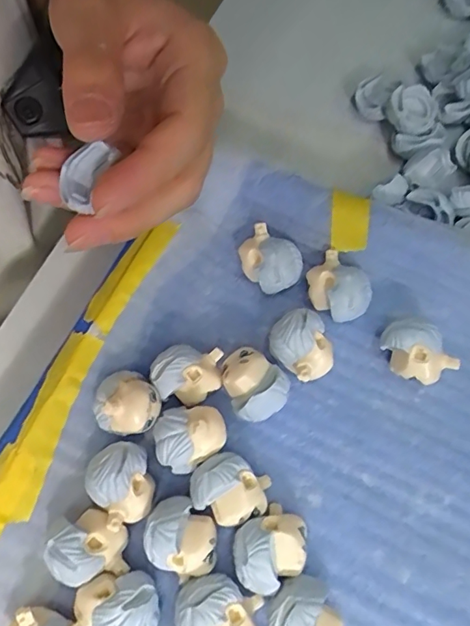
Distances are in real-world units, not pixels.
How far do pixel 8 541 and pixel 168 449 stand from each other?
0.065 m

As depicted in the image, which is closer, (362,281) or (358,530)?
(358,530)

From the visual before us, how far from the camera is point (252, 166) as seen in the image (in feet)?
0.718

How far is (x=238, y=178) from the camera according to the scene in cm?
22.2

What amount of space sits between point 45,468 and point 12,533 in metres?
0.024

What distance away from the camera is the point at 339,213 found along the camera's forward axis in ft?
0.681

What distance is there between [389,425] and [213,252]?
0.343 feet

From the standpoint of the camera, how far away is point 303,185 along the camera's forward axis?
21.3 cm

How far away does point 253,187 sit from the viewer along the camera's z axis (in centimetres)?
22.0

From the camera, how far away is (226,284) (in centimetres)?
22.3

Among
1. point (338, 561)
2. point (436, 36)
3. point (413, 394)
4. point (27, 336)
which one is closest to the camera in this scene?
point (338, 561)

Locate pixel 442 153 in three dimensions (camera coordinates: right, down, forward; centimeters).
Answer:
(9.7, -7.5, 23.1)

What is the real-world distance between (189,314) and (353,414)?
0.266 ft

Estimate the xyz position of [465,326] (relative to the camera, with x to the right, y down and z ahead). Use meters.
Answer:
(0.098, 0.006, 0.211)

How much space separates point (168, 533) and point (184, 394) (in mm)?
51

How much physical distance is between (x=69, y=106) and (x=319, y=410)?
5.65 inches

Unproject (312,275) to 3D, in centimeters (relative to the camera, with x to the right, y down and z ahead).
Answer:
(3.3, -1.6, 21.0)

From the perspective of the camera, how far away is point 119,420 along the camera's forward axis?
0.587 ft

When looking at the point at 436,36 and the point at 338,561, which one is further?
the point at 436,36

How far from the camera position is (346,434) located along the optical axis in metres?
0.199

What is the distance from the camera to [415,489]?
0.624 feet

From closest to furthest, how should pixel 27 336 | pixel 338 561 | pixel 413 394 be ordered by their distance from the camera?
pixel 338 561 → pixel 413 394 → pixel 27 336

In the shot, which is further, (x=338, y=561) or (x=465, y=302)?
(x=465, y=302)
